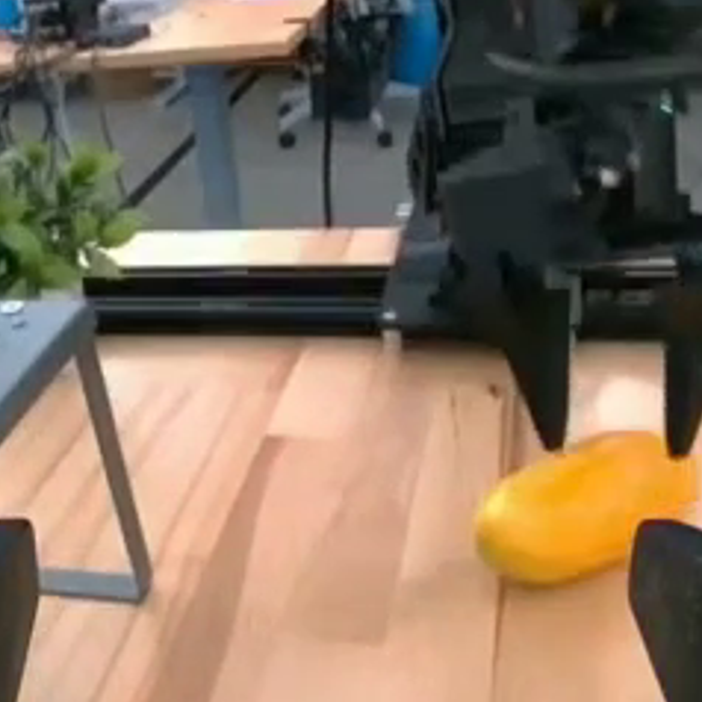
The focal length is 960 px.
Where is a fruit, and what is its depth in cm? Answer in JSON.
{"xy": [579, 505], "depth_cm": 40.7}
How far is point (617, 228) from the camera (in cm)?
35.8
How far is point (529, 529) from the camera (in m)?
0.402
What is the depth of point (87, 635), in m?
0.432
